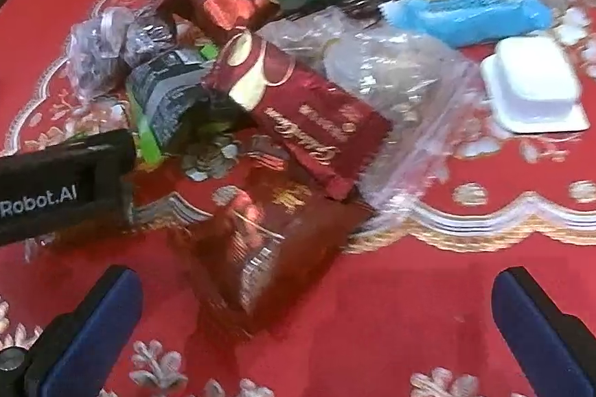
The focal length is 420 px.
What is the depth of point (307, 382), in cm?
12.5
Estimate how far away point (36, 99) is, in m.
0.255
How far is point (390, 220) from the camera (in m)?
0.156
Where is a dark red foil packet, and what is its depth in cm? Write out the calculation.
Position in the image: (321, 122)
Edges: (275, 137), (320, 74)
Apparent span = √((320 - 275)² + (137 - 74)²) = 77 px
True span ≈ 2.9 cm
Depth = focal length · true span / apparent span = 420 · 2.9 / 77 = 15.8 cm
